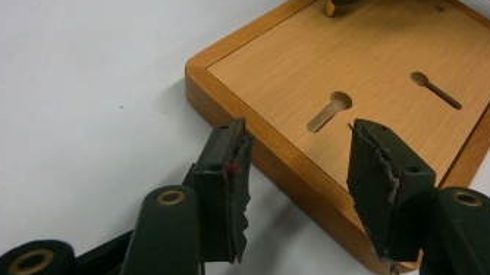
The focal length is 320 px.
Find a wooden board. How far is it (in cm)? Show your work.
Pixel: (266, 77)
Opposite edges: (280, 5), (471, 178)
Span in pixels = sqrt((471 - 280)**2 + (178 - 5)**2) = 258 px
True span ~ 12.0 cm
Distance = focal length * true span / span in pixels = 320 * 12.0 / 258 = 14.9 cm
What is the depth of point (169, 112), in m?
0.146
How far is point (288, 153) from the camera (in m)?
0.121
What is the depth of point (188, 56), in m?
0.165
